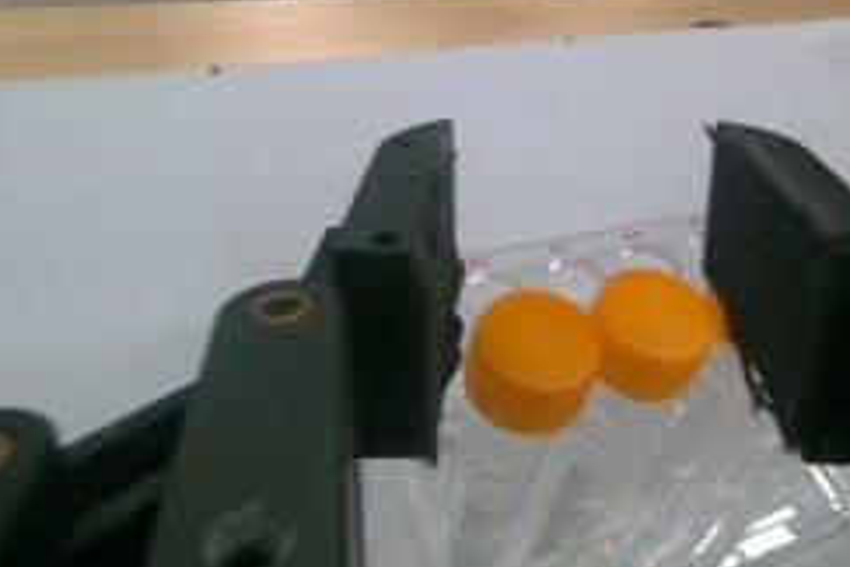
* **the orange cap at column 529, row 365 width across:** 19 mm
